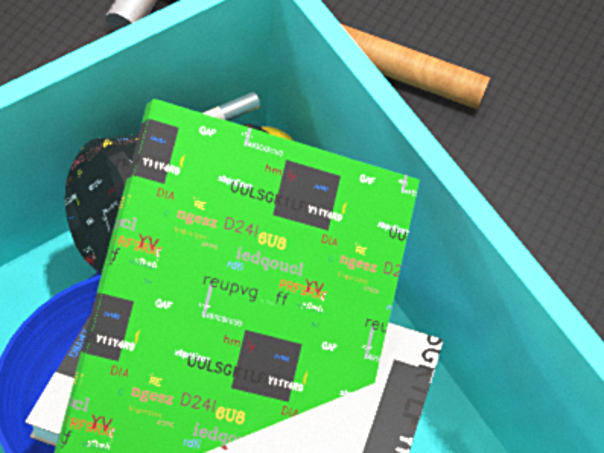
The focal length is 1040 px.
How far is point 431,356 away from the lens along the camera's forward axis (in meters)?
0.53

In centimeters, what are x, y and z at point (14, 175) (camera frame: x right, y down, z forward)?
(-17.1, -3.0, 61.0)

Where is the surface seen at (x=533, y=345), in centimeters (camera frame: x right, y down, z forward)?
(11.9, 6.1, 54.9)

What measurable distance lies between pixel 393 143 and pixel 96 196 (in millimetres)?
172

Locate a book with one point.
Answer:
(219, 330)

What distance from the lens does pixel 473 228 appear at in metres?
0.54

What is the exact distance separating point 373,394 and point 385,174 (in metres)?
0.11

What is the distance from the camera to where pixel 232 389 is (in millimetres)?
495

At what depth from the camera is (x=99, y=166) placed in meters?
0.59

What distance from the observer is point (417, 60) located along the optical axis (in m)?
0.76

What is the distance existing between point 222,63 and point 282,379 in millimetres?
229

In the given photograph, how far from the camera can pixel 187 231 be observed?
0.49m

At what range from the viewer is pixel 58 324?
581mm

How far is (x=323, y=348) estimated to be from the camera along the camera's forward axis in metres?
0.51

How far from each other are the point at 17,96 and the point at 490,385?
12.57 inches
